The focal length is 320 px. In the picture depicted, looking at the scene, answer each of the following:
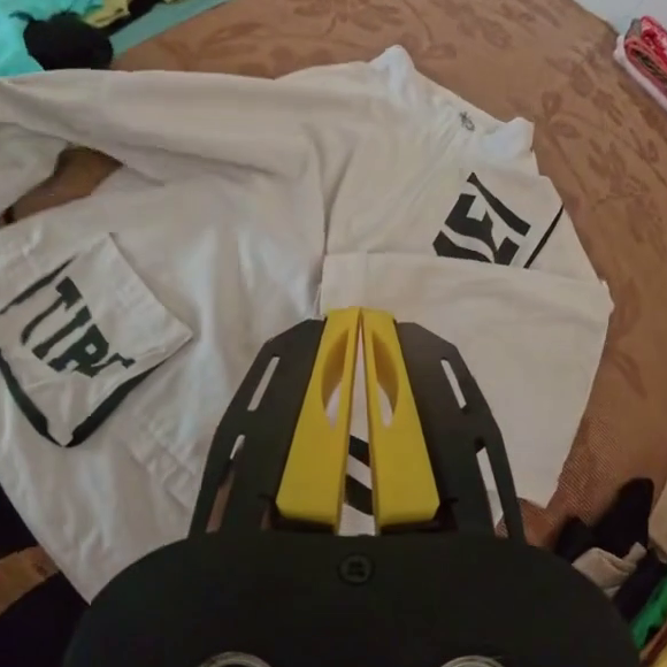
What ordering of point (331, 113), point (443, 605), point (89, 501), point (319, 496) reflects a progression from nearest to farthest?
point (443, 605)
point (319, 496)
point (89, 501)
point (331, 113)

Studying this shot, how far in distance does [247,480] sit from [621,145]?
731mm

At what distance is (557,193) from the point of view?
314 mm

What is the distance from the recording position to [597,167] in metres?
0.350

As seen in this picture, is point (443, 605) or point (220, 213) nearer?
point (443, 605)

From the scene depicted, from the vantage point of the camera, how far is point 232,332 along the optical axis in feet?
0.799

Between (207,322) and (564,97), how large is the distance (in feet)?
2.187

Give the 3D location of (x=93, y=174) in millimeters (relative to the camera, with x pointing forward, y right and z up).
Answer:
(262, -255, 163)

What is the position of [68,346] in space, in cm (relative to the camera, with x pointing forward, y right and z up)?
(21.7, -22.0, -1.3)

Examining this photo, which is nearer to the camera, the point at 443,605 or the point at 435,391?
the point at 443,605

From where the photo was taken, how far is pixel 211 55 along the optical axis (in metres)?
0.319

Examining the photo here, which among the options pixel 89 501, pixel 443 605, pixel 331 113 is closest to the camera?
pixel 443 605

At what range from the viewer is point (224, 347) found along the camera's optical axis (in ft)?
0.788

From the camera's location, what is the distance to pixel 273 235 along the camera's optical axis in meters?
0.264

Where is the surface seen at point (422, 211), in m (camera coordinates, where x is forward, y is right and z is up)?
(0.288, 0.085, 0.117)

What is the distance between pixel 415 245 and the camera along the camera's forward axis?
277 mm

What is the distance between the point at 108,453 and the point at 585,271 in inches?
19.79

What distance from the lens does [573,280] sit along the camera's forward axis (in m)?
0.282

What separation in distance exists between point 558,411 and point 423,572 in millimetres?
296

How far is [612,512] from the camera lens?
0.802ft

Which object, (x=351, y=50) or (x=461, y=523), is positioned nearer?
(x=461, y=523)

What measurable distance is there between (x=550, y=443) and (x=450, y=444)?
0.262m

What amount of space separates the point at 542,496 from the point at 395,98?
0.461 m
